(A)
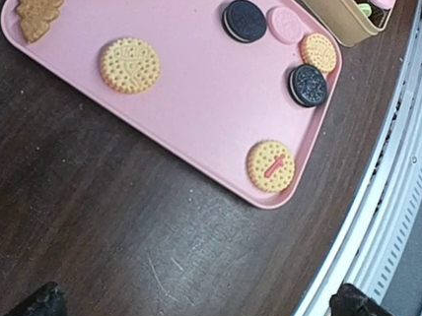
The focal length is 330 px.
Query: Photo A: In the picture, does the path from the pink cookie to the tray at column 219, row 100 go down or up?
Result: Down
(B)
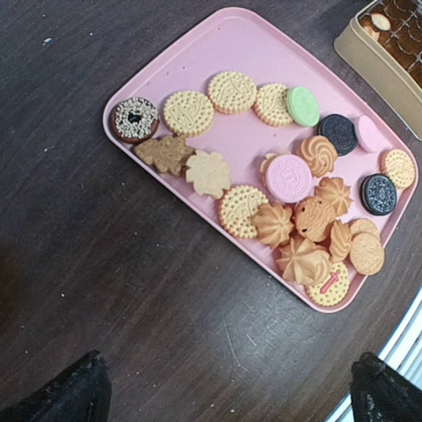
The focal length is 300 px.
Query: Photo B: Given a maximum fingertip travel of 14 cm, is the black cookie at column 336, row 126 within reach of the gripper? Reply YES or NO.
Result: NO
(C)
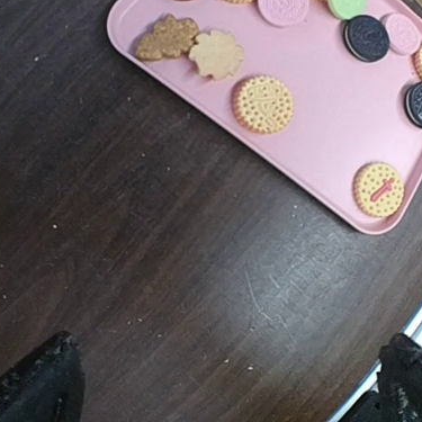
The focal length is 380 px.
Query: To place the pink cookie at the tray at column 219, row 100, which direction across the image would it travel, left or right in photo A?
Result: Left
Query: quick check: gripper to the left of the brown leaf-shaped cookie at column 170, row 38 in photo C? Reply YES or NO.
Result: NO
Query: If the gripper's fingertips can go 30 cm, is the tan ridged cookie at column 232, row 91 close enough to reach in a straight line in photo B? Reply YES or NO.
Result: YES
